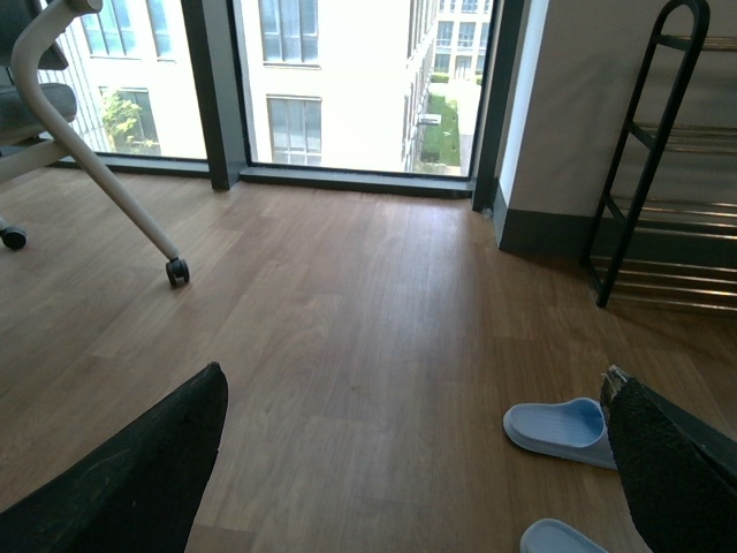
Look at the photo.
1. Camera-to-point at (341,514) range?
57.5 cm
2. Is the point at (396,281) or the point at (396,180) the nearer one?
The point at (396,281)
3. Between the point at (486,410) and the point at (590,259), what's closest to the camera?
The point at (486,410)
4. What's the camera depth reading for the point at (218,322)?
90.5 cm
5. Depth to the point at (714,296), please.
98.6 cm
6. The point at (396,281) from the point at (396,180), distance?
62.0 cm
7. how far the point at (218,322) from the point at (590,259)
85.0 cm
